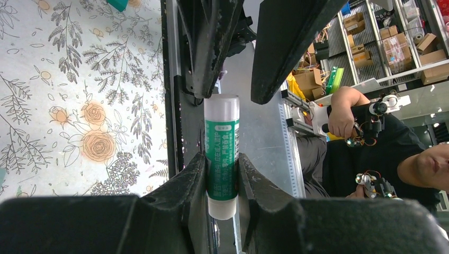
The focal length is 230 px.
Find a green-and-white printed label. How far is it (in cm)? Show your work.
Pixel: (222, 130)
Edges: (209, 160), (236, 160)
Apparent size = 236 − 209 = 27 px
Physical size ≈ 1.5 cm
Distance = focal length × physical size ÷ apparent size = 230 × 1.5 ÷ 27 = 12.8 cm
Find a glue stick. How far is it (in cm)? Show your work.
Pixel: (222, 113)
Edges: (206, 157), (238, 157)
Apparent size = 238 − 206 = 32 px
Physical size ≈ 1.7 cm
Distance = focal length × physical size ÷ apparent size = 230 × 1.7 ÷ 32 = 12.2 cm
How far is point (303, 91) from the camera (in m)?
3.235
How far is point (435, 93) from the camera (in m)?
3.296
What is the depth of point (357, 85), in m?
3.275
